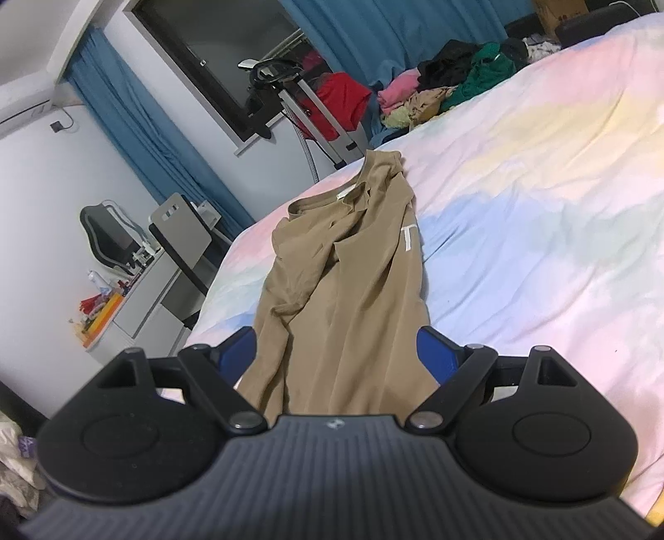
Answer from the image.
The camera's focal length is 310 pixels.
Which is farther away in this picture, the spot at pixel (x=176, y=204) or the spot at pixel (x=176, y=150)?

The spot at pixel (x=176, y=150)

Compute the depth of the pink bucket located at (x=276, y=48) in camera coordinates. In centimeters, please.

Pink bucket not visible

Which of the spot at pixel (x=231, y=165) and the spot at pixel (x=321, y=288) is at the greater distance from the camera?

The spot at pixel (x=231, y=165)

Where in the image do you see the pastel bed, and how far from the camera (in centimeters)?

(x=540, y=187), 30 centimetres

